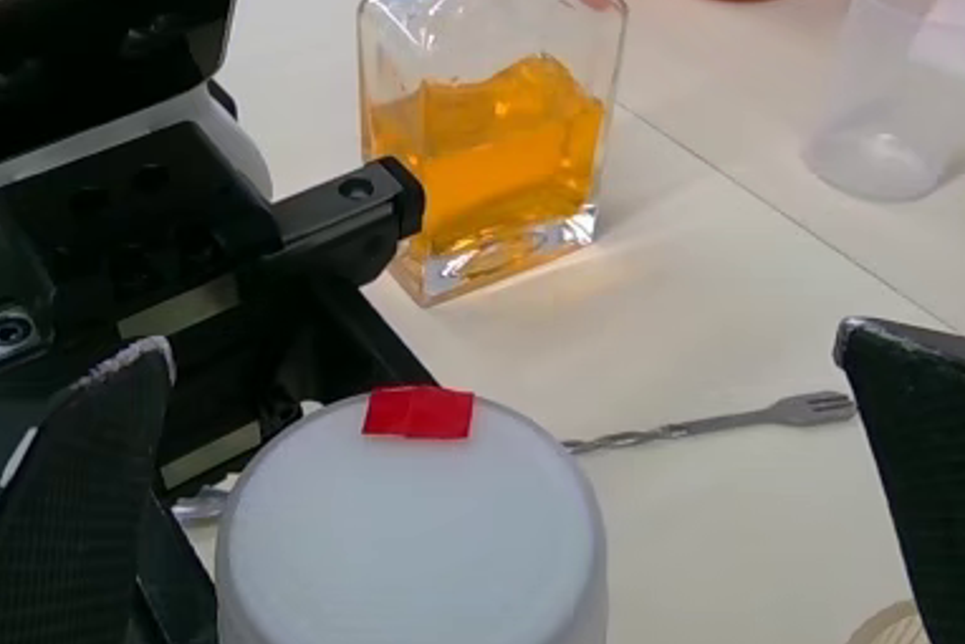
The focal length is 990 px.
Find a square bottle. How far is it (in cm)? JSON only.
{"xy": [491, 147], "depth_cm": 37.9}
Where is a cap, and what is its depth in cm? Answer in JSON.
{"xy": [415, 551], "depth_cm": 9.0}
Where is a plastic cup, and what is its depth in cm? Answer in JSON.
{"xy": [895, 79], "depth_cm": 43.0}
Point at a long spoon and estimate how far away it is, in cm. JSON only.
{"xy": [690, 428], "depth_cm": 35.8}
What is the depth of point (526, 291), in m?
0.416
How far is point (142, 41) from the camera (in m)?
0.124
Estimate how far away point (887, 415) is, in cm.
9.4
